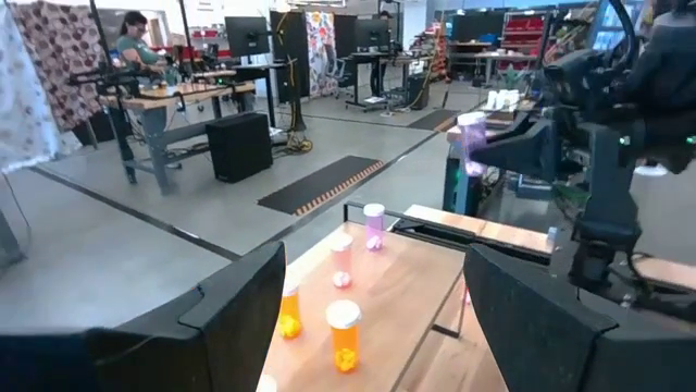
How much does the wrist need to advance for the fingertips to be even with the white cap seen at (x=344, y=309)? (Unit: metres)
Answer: About 0.156 metres, forward only.
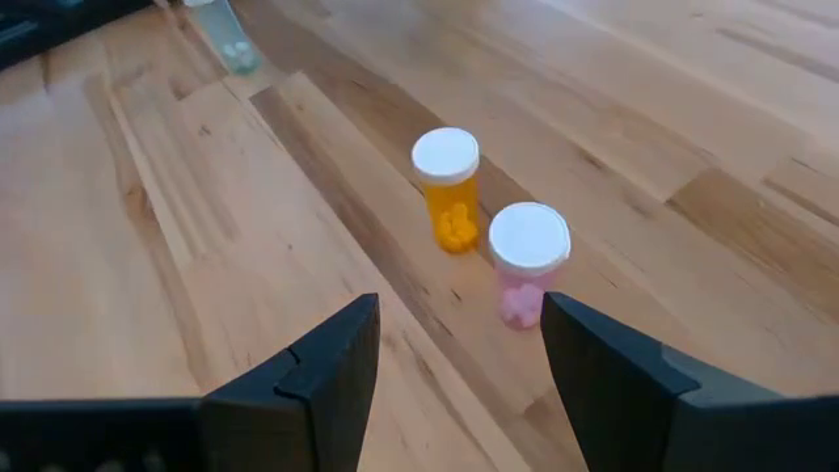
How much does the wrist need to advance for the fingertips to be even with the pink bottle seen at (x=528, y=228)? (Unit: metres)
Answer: About 0.042 metres, forward only.
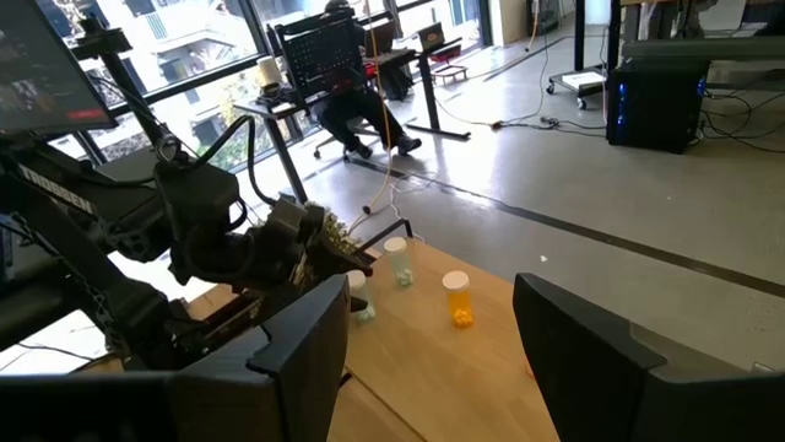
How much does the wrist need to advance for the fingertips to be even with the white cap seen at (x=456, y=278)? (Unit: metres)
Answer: About 0.262 metres, forward only.
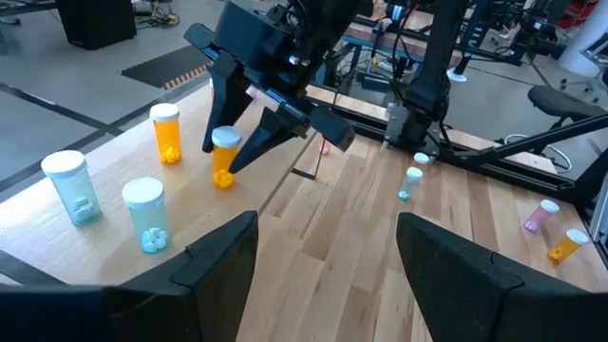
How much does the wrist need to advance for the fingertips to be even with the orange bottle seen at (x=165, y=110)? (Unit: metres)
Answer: About 0.210 metres, forward only.
